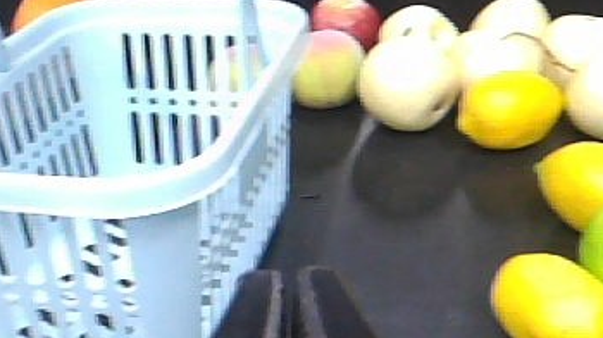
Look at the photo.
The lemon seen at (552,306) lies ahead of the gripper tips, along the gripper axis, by 29 cm.
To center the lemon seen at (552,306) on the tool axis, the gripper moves 15 cm right and 19 cm down.
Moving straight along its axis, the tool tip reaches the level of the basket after 27 cm.
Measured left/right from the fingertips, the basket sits 8 cm left.
